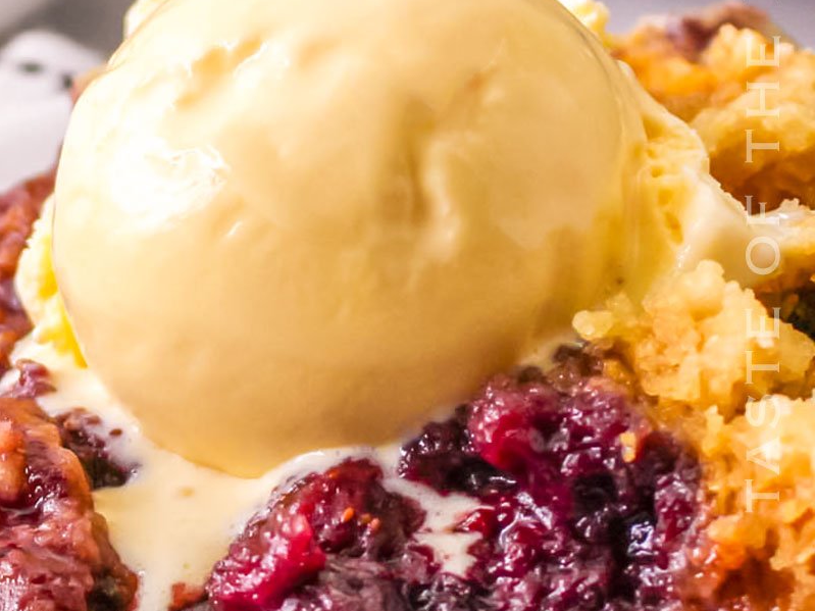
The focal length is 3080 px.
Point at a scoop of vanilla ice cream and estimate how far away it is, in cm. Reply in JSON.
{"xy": [339, 197], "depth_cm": 26.9}
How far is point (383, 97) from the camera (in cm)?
27.0
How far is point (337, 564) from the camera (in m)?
0.261
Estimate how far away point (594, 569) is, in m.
0.260
